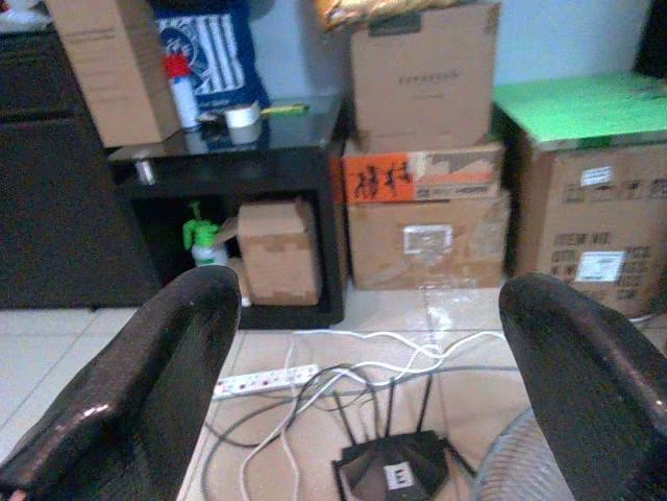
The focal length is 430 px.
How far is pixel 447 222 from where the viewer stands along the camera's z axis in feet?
3.713

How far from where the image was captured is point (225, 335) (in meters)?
0.095

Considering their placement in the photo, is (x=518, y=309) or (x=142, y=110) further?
(x=142, y=110)

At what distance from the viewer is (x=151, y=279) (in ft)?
3.667

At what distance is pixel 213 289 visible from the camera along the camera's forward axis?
87mm

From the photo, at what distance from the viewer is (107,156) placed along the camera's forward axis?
3.487 feet

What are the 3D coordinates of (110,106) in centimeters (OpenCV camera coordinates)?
(-54.3, -33.4, 100.5)

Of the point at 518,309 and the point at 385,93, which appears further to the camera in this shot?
the point at 385,93

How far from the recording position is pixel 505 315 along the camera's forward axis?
10.7 cm

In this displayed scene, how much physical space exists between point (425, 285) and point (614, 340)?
1186mm

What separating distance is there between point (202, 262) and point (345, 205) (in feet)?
1.389

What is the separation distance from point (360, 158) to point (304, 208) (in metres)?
0.199

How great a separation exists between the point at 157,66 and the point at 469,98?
2.475 ft

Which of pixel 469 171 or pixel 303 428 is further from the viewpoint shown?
pixel 469 171

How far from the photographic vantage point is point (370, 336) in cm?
110.5

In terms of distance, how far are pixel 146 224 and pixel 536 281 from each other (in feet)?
3.639

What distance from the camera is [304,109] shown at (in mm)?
1137

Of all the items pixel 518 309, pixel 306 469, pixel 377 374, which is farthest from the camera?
pixel 377 374

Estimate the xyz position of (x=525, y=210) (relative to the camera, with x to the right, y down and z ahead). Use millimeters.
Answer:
(469, -93, 1069)

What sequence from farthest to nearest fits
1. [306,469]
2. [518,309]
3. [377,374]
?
[377,374]
[306,469]
[518,309]

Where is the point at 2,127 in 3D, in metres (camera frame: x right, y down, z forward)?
(-0.840, -0.298, 1.055)

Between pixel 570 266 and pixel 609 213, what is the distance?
149 mm

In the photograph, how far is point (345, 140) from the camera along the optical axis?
120.8 centimetres
